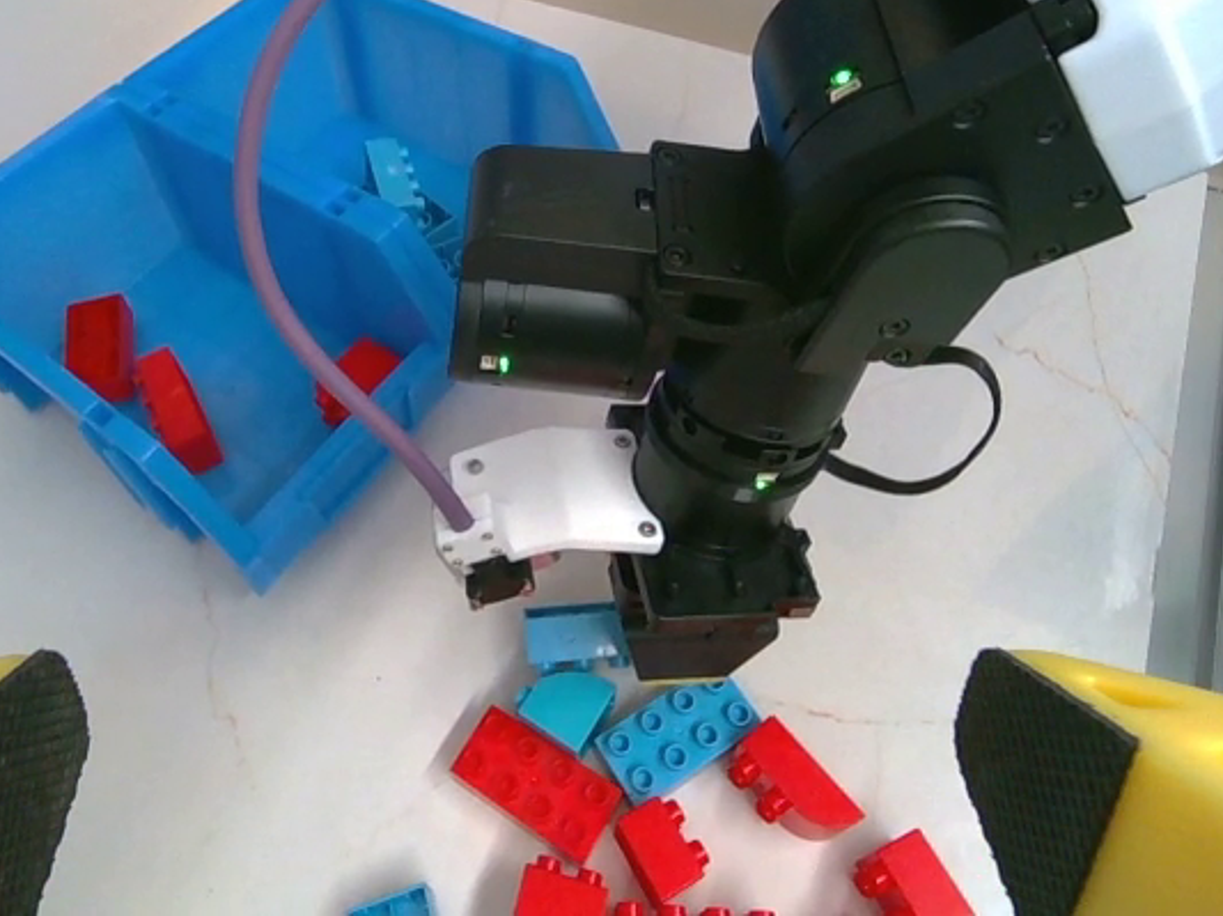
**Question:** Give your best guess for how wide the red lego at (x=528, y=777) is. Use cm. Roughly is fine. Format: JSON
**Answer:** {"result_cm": 3}

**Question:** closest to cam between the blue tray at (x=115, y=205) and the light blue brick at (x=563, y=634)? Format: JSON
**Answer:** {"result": "light blue brick"}

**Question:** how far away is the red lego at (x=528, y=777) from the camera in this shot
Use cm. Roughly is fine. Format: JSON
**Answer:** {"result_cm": 36}

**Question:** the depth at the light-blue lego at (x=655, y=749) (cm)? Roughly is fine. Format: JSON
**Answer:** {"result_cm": 37}

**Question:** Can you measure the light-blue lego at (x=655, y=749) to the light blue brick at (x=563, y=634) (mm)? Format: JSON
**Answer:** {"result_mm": 58}

